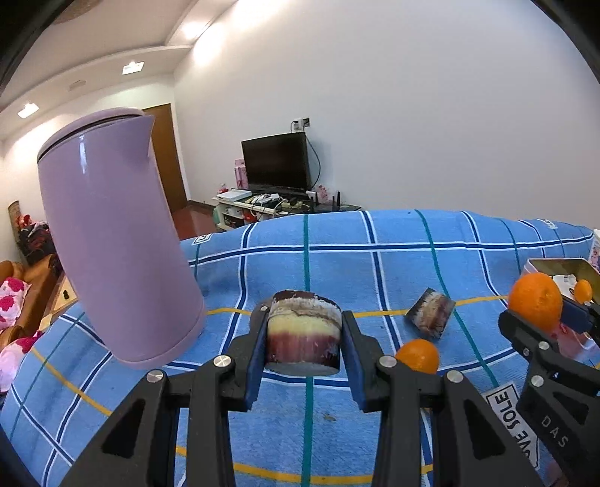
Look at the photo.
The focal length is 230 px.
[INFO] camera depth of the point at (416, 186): 1.2 meters.
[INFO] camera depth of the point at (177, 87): 2.8 meters.
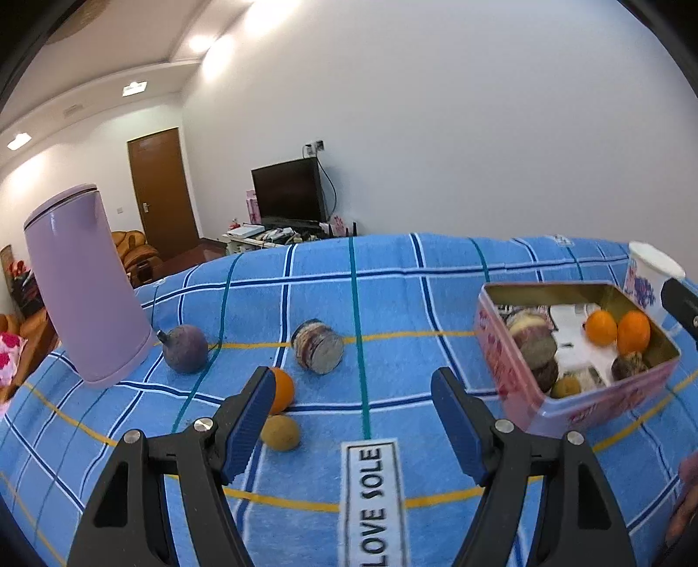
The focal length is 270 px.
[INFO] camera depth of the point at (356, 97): 1.2 meters.
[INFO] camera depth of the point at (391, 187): 1.4 meters.
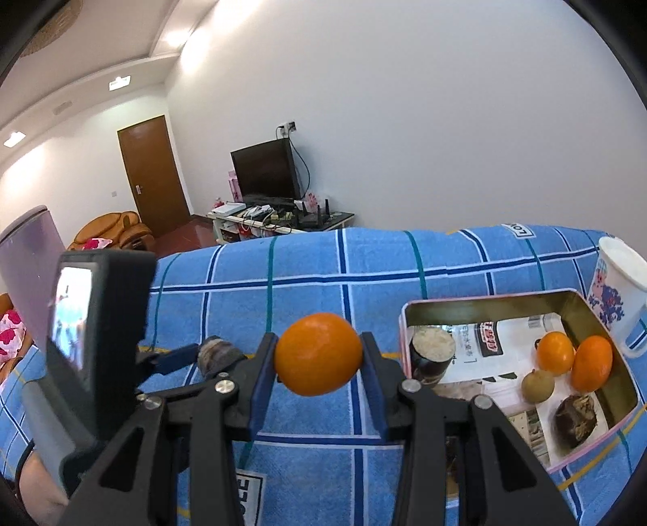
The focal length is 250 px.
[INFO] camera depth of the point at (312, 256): 0.3 meters.
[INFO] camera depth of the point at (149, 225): 3.5 meters.
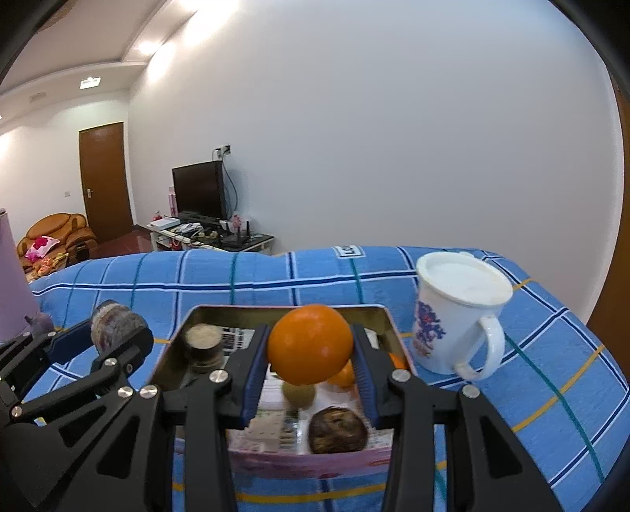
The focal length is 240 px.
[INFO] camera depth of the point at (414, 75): 0.8 meters.
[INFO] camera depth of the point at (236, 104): 1.4 meters.
